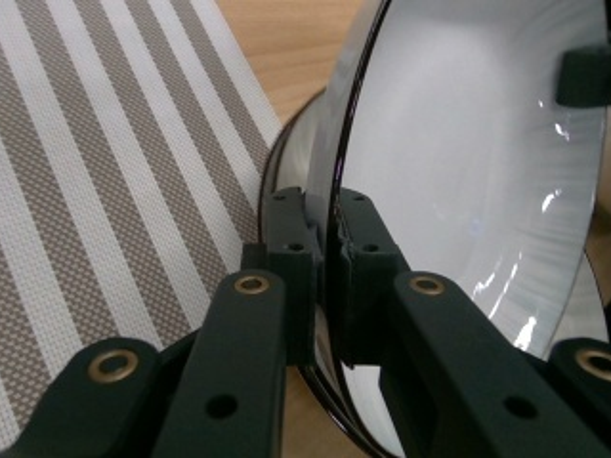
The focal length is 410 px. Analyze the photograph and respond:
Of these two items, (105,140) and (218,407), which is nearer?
(218,407)

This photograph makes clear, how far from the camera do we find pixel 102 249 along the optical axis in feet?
0.467

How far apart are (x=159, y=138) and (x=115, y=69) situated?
3.7 cm

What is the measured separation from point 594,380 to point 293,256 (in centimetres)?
5.1

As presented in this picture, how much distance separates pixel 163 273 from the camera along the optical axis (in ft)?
0.490

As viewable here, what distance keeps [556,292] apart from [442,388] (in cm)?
17.1

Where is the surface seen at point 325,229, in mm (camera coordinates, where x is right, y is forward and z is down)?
(4, 93, 0)

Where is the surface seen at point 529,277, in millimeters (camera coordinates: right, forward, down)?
(105, 198, 23)

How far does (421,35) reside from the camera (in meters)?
0.140

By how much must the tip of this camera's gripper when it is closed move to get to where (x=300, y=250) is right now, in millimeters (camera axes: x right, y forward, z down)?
(-6, -26, -2)

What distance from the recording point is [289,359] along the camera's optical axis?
3.42 inches

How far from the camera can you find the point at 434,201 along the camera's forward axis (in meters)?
0.171

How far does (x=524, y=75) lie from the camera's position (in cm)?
17.7

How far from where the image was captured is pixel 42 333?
0.408 ft

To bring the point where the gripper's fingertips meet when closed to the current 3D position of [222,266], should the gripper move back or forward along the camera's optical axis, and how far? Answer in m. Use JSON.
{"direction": "forward", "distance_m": 0.049}

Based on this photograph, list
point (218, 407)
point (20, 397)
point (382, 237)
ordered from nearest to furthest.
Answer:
point (218, 407) < point (382, 237) < point (20, 397)

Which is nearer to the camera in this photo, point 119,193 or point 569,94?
point 119,193

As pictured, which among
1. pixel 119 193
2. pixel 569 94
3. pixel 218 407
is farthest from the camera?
pixel 569 94

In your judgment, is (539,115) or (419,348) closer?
(419,348)

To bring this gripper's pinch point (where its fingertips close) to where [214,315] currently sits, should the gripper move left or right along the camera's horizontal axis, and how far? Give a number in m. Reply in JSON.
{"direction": "left", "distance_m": 0.020}

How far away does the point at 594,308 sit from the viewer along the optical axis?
201 millimetres

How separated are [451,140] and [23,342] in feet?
0.556

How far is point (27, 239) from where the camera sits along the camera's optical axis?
132 millimetres

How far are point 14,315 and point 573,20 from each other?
0.752ft

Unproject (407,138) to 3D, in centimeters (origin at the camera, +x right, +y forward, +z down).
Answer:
(3.8, 15.6, -3.4)

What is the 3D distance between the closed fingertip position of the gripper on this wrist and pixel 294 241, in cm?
2.6

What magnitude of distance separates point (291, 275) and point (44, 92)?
0.444ft
